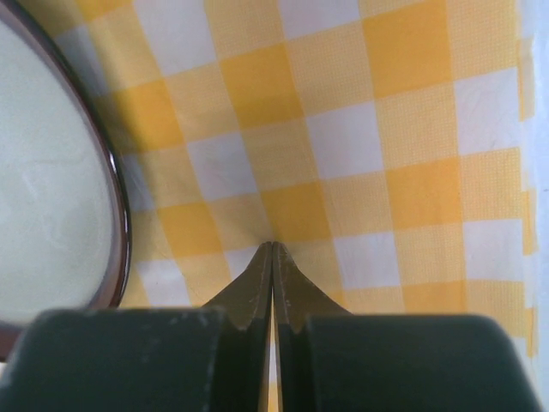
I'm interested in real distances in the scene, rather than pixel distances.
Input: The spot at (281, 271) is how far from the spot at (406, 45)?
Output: 83 millimetres
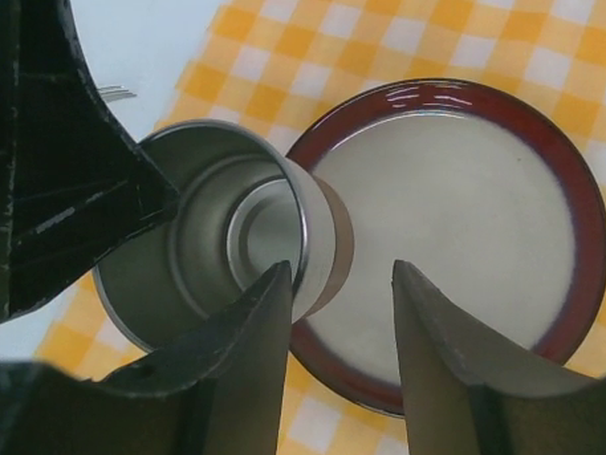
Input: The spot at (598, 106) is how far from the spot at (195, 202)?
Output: 252 millimetres
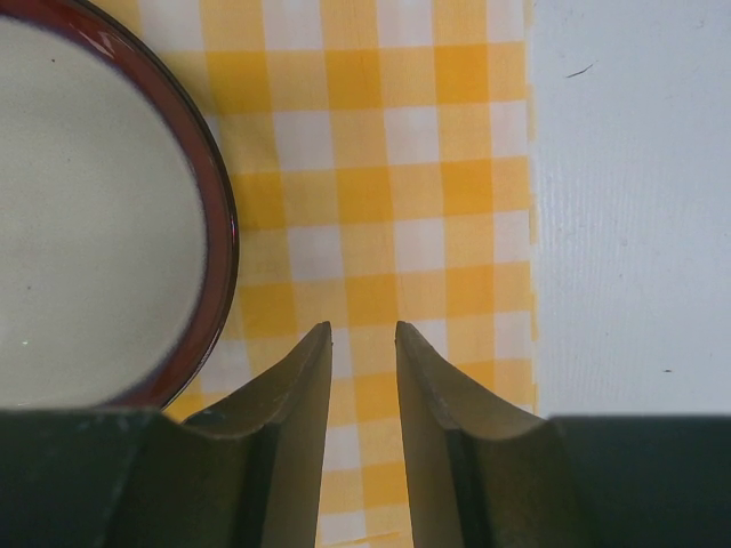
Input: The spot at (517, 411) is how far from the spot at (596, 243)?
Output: 185 millimetres
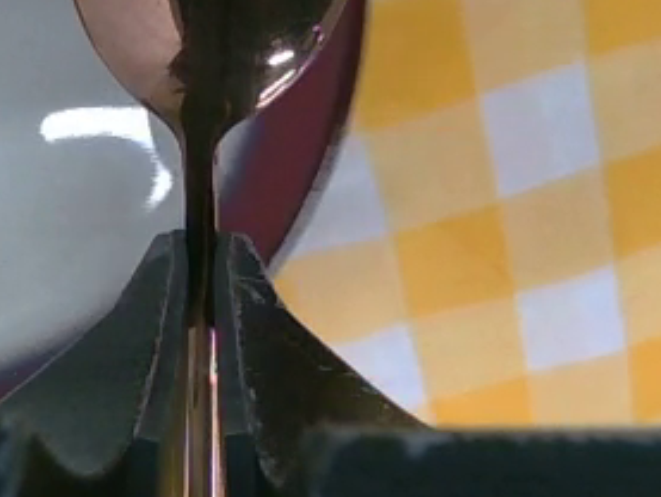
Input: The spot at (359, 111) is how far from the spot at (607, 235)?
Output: 70 millimetres
